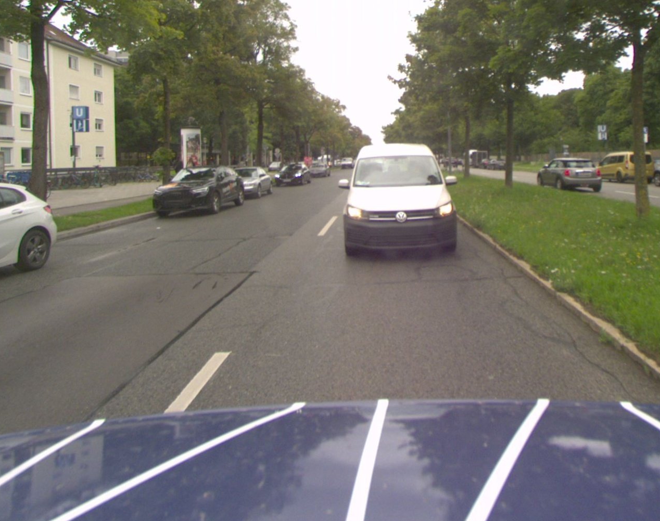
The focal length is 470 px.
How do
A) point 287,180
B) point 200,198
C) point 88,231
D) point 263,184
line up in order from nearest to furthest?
1. point 88,231
2. point 200,198
3. point 263,184
4. point 287,180

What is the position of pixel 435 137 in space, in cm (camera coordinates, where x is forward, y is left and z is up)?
(3281, -779, 884)

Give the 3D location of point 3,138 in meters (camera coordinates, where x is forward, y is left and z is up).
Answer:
(39.49, 25.47, 9.93)

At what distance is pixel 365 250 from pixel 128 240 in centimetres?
706

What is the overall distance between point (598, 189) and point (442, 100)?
9.97 m

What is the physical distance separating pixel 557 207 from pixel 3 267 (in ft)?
38.3

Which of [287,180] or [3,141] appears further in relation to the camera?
[3,141]

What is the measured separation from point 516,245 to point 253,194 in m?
14.9

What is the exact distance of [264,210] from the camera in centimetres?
1679

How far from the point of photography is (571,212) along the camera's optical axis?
10706 millimetres

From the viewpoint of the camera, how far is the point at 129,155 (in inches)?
2899

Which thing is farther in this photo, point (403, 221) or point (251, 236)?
point (251, 236)

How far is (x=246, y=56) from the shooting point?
2557cm

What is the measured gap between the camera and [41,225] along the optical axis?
829 cm

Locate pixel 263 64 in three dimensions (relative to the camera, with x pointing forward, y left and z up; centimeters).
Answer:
(2873, 414, 1230)

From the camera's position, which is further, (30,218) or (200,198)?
(200,198)

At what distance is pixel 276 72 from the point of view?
2743 cm

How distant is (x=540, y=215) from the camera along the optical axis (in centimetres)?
1030

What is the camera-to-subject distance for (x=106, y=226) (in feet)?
44.9

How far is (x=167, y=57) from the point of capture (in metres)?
16.3

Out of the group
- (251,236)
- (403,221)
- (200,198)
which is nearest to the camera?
(403,221)

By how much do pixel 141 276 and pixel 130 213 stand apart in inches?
365

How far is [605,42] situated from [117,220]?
13.5 meters
